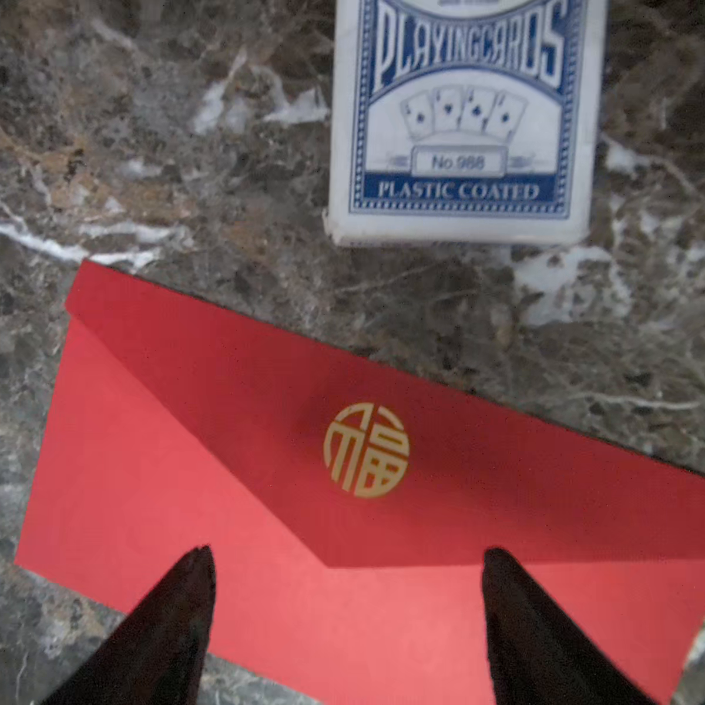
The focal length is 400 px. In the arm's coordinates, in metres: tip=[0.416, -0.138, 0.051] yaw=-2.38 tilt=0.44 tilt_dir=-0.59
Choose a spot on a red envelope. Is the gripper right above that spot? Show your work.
Red envelope: at (349, 478)
Where the gripper would land: (345, 522)
Offset right in the picture ~ 0.000 m
Offset up in the picture ~ 0.011 m
Picture right, in the arm's axes = (cos(yaw), sin(yaw)) = (cos(-2.38), sin(-2.38)) = (-0.724, -0.690)
Picture up, in the arm's axes = (-sin(yaw), cos(yaw)) = (0.690, -0.724)
Move = offset right * picture right + offset up * picture up = 0.000 * (-0.724, -0.690) + 0.011 * (0.690, -0.724) = (0.008, -0.008) m
Goal = tip + move = (0.416, -0.138) + (0.008, -0.008) = (0.424, -0.146) m
Distance to move = sqrt(0.008**2 + (-0.008)**2) = 0.011 m
Lined up (within 0.02 m)? 0.011 < 0.02, so yes
